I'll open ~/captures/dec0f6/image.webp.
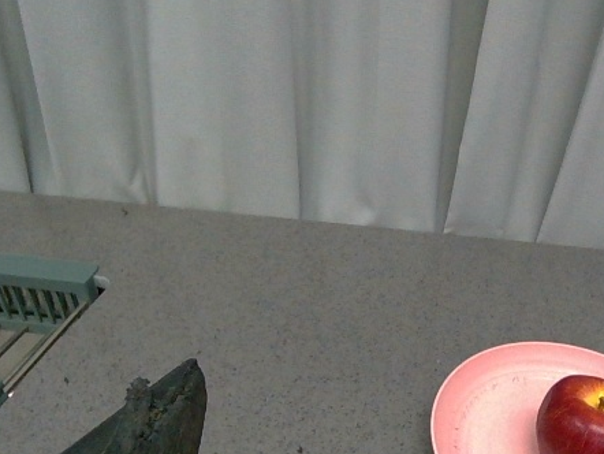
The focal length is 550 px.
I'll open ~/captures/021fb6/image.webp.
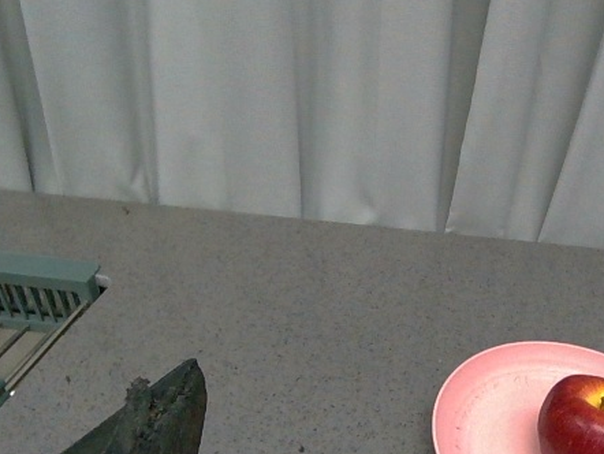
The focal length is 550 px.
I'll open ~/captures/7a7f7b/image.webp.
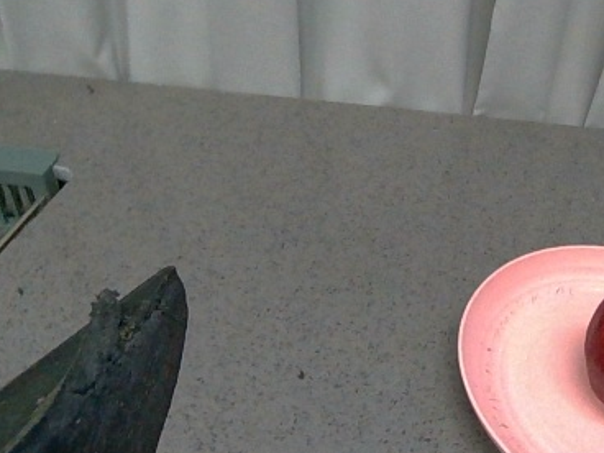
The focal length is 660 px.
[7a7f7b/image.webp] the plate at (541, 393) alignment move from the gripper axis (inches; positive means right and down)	(3.4, 10.6)
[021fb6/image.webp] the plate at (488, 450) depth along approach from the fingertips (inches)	9.1
